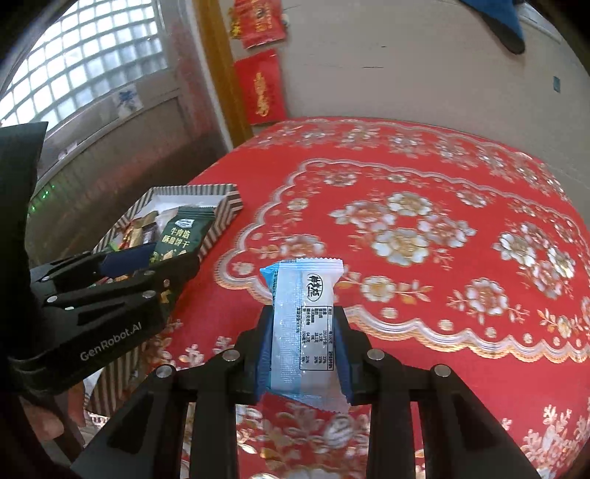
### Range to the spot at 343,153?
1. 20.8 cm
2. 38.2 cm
2.

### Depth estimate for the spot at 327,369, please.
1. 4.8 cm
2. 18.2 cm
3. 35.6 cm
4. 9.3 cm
4.

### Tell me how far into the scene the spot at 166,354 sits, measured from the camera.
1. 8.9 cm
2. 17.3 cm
2.

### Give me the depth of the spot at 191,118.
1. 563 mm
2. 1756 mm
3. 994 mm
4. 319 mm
1.

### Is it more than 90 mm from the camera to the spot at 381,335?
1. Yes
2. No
1.

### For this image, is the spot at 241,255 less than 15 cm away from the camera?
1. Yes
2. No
2.

